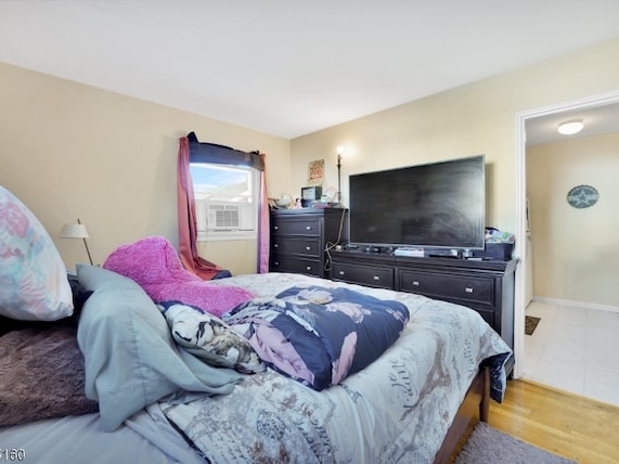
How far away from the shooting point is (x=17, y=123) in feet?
7.44

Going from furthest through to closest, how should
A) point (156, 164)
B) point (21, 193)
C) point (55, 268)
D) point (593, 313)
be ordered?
point (593, 313) → point (156, 164) → point (21, 193) → point (55, 268)

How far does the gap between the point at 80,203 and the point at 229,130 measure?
168 centimetres

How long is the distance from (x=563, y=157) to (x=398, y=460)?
16.1 ft

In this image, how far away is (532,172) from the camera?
430cm

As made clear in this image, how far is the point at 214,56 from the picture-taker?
2118 millimetres

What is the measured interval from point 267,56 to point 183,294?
178 centimetres

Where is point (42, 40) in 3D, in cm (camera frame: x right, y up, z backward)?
(-177, 127, -194)

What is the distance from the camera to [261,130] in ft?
12.2

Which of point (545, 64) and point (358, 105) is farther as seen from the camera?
point (358, 105)

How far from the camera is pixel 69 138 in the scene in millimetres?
2479

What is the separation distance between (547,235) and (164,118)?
530cm

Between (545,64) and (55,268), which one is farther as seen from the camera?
(545,64)

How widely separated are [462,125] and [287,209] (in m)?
2.00

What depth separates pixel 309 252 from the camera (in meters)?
3.27

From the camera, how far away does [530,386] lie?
212 centimetres

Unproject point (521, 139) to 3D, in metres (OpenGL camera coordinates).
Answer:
(1.67, 0.73, -2.25)

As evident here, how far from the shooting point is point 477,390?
1575 millimetres

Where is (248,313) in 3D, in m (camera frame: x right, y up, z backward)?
(-0.23, -0.31, -1.09)

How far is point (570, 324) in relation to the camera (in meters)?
3.30

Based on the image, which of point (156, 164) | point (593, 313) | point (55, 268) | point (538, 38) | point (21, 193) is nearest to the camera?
point (55, 268)

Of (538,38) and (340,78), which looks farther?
(340,78)

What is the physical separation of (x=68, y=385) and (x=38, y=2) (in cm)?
209
